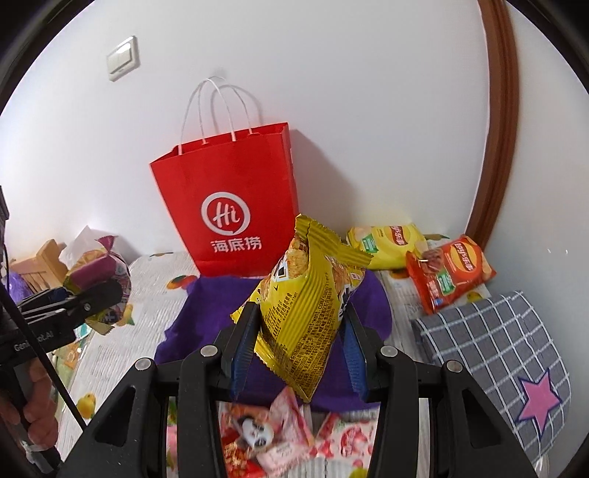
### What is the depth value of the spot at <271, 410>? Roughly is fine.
Roughly 19 cm

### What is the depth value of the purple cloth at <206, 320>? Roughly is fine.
Roughly 36 cm

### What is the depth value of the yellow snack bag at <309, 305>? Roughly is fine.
Roughly 9 cm

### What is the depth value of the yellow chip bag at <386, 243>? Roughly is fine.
Roughly 42 cm

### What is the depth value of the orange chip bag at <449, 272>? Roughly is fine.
Roughly 33 cm

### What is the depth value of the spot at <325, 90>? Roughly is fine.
Roughly 32 cm

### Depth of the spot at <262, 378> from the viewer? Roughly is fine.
Roughly 28 cm

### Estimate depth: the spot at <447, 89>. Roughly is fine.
Roughly 29 cm

